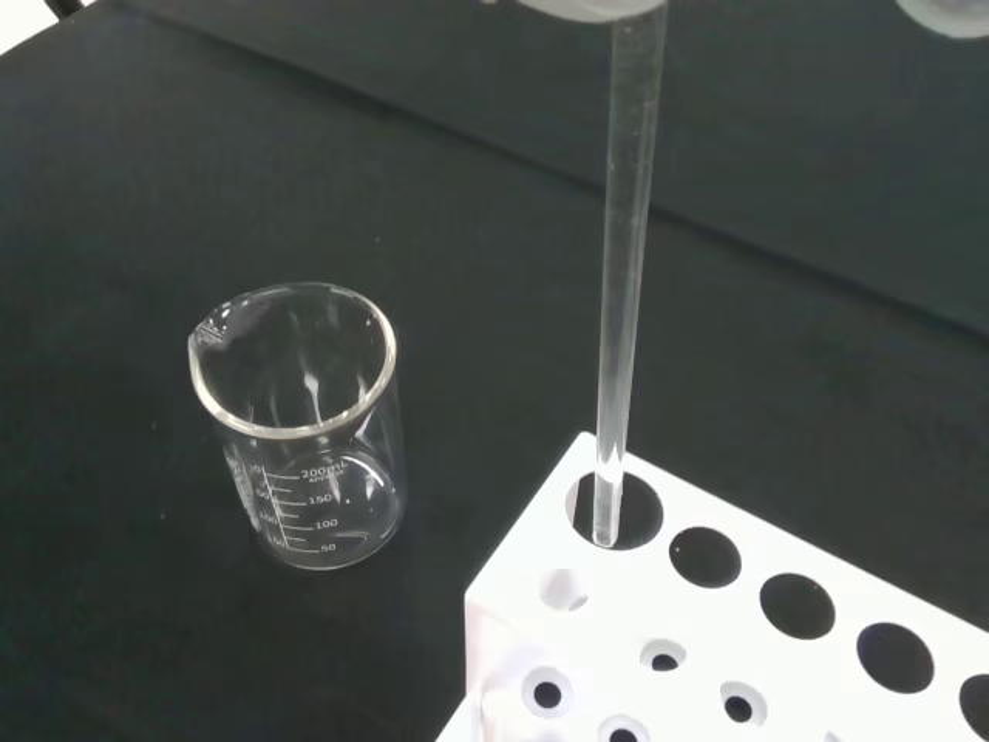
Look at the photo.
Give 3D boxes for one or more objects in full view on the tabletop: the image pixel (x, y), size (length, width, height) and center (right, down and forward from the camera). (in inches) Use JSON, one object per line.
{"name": "clear glass beaker", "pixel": [299, 382], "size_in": [2.7, 2.6, 3.9], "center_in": [-2.7, 1.0, 14.2]}

